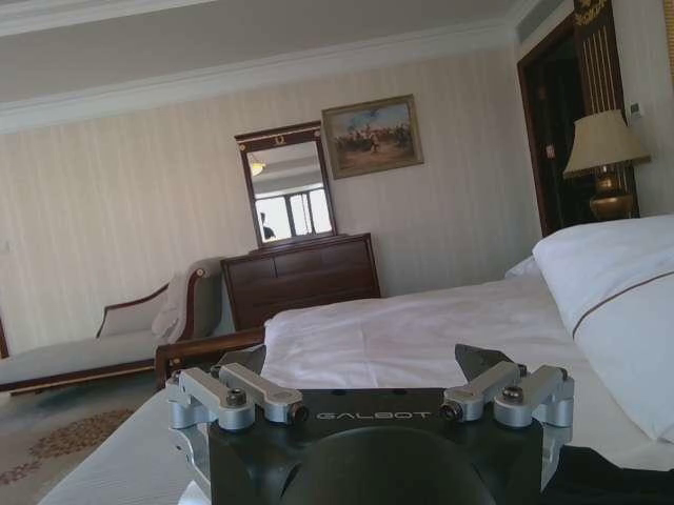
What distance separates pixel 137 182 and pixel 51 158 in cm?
76.5

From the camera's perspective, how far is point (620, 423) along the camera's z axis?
54.0cm

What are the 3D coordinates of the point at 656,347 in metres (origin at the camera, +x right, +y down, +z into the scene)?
(0.379, 0.107, 0.493)

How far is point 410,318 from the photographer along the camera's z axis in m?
1.235

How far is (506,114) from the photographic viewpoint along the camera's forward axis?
3.662 metres

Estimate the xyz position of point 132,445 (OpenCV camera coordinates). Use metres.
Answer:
(-0.565, 0.512, 1.127)

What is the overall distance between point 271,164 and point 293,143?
0.859 ft

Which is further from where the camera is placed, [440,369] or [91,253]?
[91,253]

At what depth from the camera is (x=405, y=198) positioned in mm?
3675

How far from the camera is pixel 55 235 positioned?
359.6 cm

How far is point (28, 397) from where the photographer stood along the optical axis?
3.484 meters

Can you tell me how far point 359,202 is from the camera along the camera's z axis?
366.5 centimetres

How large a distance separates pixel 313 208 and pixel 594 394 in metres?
3.124

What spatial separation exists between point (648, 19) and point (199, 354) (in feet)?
9.253

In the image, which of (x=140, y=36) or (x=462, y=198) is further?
(x=462, y=198)

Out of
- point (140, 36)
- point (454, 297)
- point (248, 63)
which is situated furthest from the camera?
point (248, 63)

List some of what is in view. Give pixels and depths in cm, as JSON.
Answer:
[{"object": "T-shirt", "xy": [616, 480], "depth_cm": 36.3}]

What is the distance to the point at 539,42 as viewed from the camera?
3.212 m
